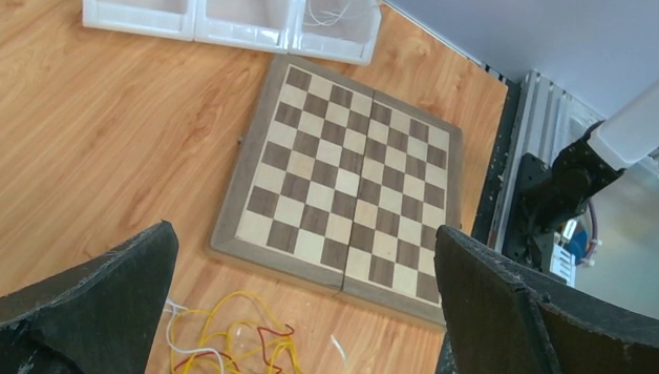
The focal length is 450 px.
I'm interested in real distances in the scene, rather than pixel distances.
As the crow flies, the spot at (538, 288) to the spot at (345, 321) is 409 mm.
Along the camera's viewing axis, the spot at (538, 288) is 97 mm out.
Checking the spot at (495, 131) against the spot at (345, 321), the farther from the camera turns out to be the spot at (495, 131).
With the spot at (195, 256) set to zero depth, the spot at (407, 166) sits at 134 mm.
From the viewpoint of this photo, the spot at (117, 76) is 503 mm away.
Going straight from the spot at (195, 256) to the spot at (495, 131) covers 509 mm.
